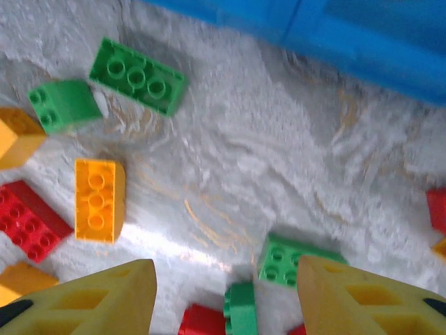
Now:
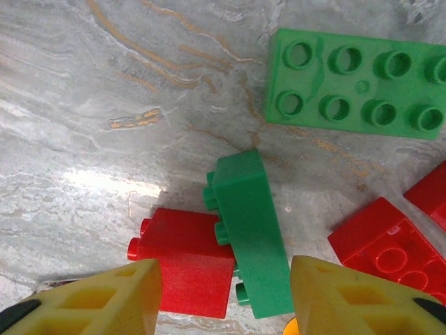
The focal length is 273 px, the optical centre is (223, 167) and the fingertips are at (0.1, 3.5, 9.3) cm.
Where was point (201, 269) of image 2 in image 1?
out of view
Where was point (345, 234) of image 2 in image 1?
[294, 334]
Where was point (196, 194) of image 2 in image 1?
[216, 300]
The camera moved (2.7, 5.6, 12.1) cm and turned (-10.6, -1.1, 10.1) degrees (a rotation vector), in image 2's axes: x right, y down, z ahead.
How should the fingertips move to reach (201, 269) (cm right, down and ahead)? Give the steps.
In image 1: out of view, so can't triangulate
Depth by eye ≈ 10.9 cm
Right of the camera = (x - centre x) · depth / focal length = (201 - 223) · 10.9 / 273 = -0.9 cm
Down from the camera = (y - centre y) · depth / focal length = (269 - 167) · 10.9 / 273 = 4.1 cm
From the fingertips = (right, down, depth) - fingertips = (-0.9, 4.1, 10.9) - (0.1, 3.5, 9.3) = (-1.0, 0.6, 1.6) cm
Would closing now pinch that exact spot? maybe
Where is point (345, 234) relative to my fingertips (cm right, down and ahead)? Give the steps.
In image 1: (294, 334)
Lens distortion: small
Without the rotation = (294, 334) rotated by (10.6, 1.1, -10.1) degrees = (315, 258)
Disparity in x = 315 - 345 = -30 px
Pixels from centre = 315 - 223 = 92 px
Depth = (focal length · move right - pixels from centre · move ahead) / disparity = (273 · 2.7 - 92 · 12.1) / (-30) = (737.1 - 1113.2) / (-30) = -376.1 / (-30) = 12.5 cm
Right of the camera = (x - centre x) · depth / focal length = (345 - 223) · 12.5 / 273 = 5.6 cm
Down from the camera = (y - centre y) · depth / focal length = (234 - 167) · 12.5 / 273 = 3.1 cm
From the fingertips = (right, down, depth) - fingertips = (5.6, 3.1, 12.5) - (0.1, 3.5, 9.3) = (5.5, -0.4, 3.2) cm
Would closing now pinch that exact spot? no
